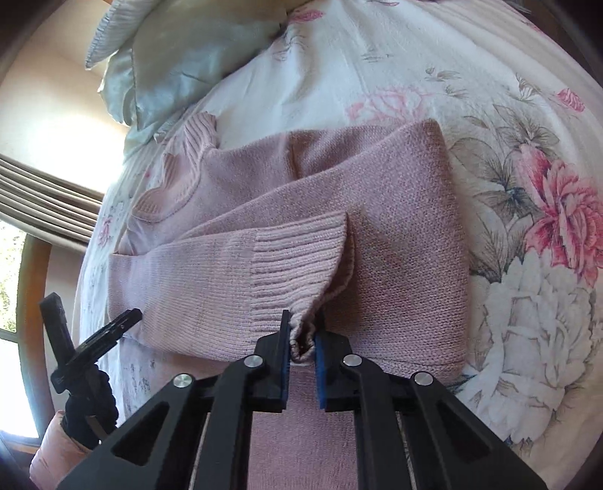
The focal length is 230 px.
- Is the point at (490, 293) nearer the camera than the point at (400, 408) is?
a: Yes
b: No
- b
- Let me check the distance from the point at (490, 293) to the point at (297, 209).
a: 13.9 cm
b: 25.6 cm
- a
- Let me know the depth of the point at (140, 395).
a: 24.1 cm
b: 15.3 cm
- a
- which of the point at (149, 170) and the point at (297, 209) does the camera see from farther away
a: the point at (149, 170)
b: the point at (297, 209)
- a
- What's the distance from my viewpoint to the point at (389, 207)?
a: 5.7 cm
b: 2.6 cm
c: 26.6 cm
d: 12.3 cm
- d
- How far off is the point at (390, 149) from whoever took this picture?
a: 6.0 cm
b: 11.9 cm
- b
